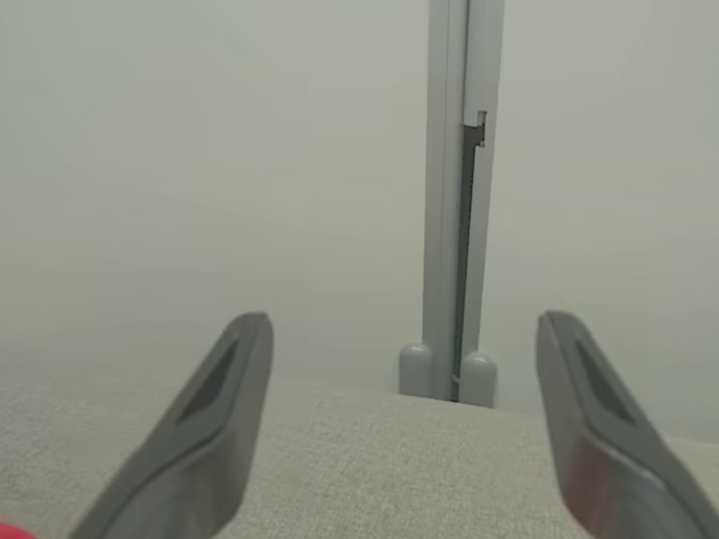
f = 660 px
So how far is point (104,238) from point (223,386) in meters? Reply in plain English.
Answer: ~0.782 m
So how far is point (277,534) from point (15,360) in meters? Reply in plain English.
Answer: ~0.300 m
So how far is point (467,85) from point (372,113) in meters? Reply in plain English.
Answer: ~0.099 m
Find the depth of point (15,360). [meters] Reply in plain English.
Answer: Around 0.493 m.
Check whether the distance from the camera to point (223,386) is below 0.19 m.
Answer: yes
